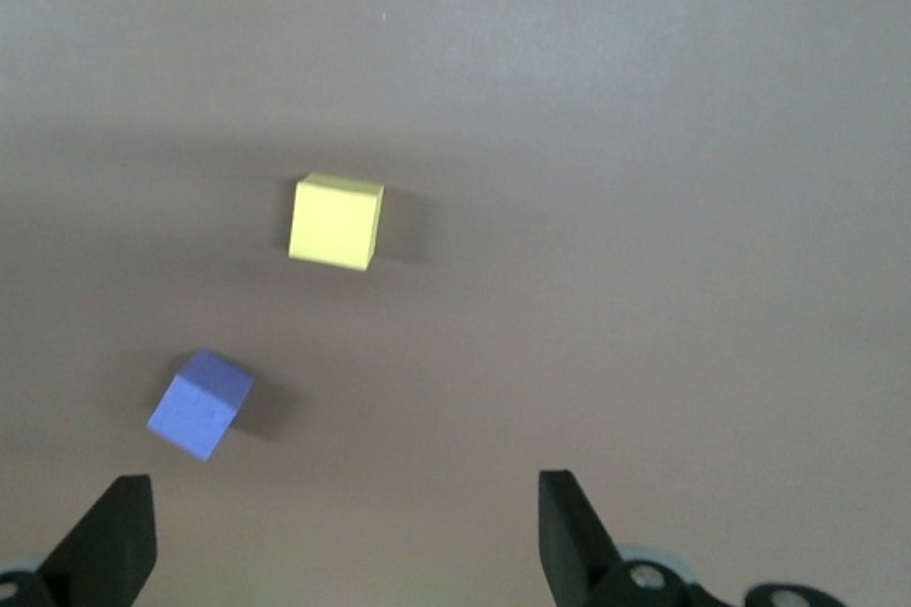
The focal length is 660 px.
- In which direction and by how much should the end effector translate sideways to align with the purple block near (x=205, y=396)? Report lengths in cm. A rough figure will do. Count left as positive.
= 14
- Moving forward 20 centimeters along where it's aimed, does the hand stay short of the purple block near (x=205, y=396)? True or false?
= True.
